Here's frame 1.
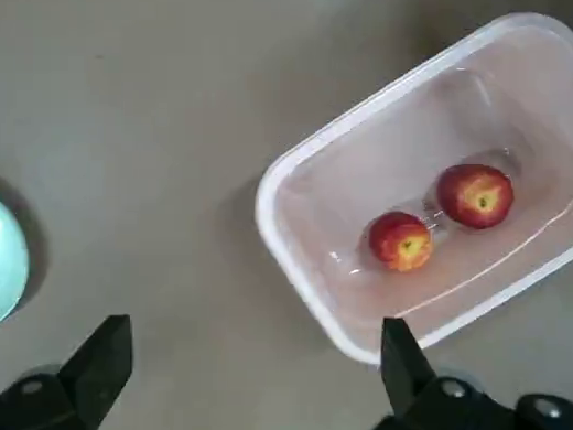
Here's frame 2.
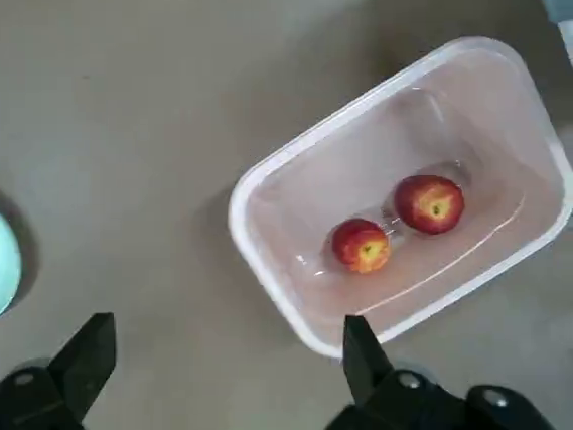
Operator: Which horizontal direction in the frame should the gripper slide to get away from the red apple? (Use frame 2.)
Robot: left
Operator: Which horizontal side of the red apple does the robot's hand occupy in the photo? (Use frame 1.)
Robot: left
